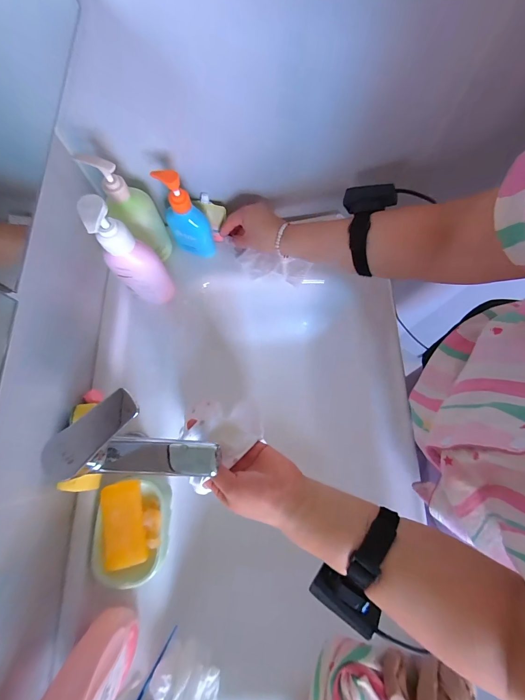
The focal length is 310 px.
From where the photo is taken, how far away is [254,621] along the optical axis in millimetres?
469

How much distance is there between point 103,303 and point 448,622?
0.567 metres

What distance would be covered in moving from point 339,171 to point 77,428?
49.9cm

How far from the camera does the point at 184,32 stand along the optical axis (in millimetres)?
312

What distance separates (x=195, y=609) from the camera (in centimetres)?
46.8

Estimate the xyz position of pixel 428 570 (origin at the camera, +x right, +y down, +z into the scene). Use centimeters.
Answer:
(15.1, 19.9, 27.7)

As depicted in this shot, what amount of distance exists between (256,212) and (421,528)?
19.18 inches

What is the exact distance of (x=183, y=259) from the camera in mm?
544

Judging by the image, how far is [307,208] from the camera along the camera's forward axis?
0.555 metres

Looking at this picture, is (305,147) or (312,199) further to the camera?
(312,199)

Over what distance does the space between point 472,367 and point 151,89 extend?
1.639 feet

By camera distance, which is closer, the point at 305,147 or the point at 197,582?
the point at 305,147

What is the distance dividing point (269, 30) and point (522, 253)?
334mm

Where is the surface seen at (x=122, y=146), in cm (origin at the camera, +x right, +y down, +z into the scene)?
(-19.8, -29.1, 43.7)

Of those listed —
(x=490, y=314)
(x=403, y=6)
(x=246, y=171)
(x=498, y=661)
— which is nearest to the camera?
(x=498, y=661)

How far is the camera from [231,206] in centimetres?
54.7

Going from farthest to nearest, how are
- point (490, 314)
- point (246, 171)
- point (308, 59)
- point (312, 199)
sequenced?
point (312, 199) → point (246, 171) → point (490, 314) → point (308, 59)

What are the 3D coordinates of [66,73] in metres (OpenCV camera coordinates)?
(-0.221, -0.316, 0.351)

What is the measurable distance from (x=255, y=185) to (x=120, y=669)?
68.8 cm

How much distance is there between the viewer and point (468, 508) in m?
0.346

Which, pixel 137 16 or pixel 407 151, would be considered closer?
pixel 137 16

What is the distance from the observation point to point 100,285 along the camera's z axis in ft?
1.628

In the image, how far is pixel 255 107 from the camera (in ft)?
1.279
